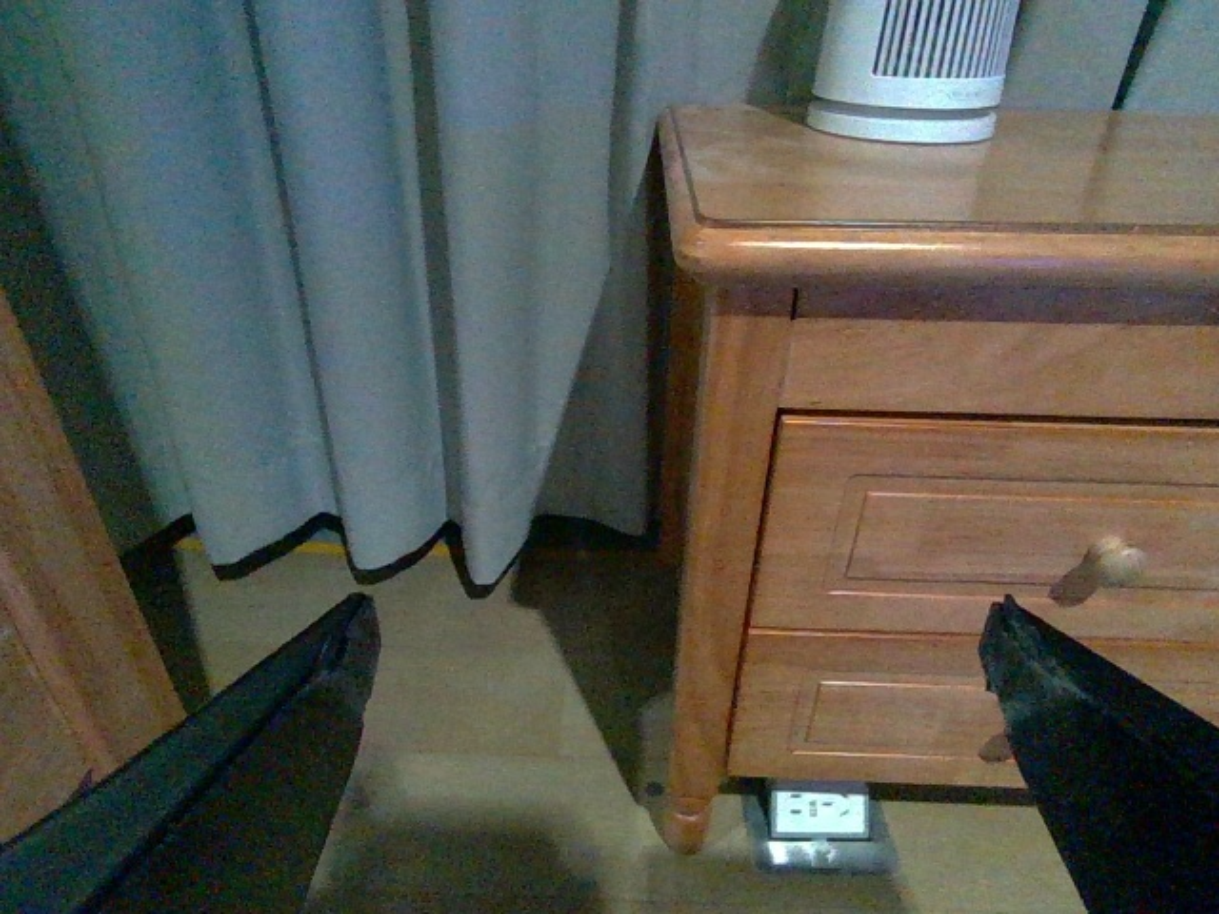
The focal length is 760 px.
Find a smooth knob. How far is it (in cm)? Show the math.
Location: (1111, 562)
Opposite edges: (1074, 604), (1131, 544)
Size in pixels = √((1131 - 1074)² + (604 - 544)²) = 83 px
Actual size ≈ 4.4 cm
Depth = focal length × actual size / size in pixels = 760 × 4.4 / 83 = 40.3 cm
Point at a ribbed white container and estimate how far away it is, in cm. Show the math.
Location: (911, 71)
Opposite edges: (818, 71), (1004, 71)
Size in pixels = 1004 - 818 = 186 px
Actual size ≈ 11.7 cm
Depth = focal length × actual size / size in pixels = 760 × 11.7 / 186 = 47.8 cm
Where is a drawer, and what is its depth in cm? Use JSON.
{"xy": [903, 522], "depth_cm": 39.5}
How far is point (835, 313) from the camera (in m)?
0.334
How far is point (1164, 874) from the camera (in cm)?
7.2
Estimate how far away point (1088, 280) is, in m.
0.307
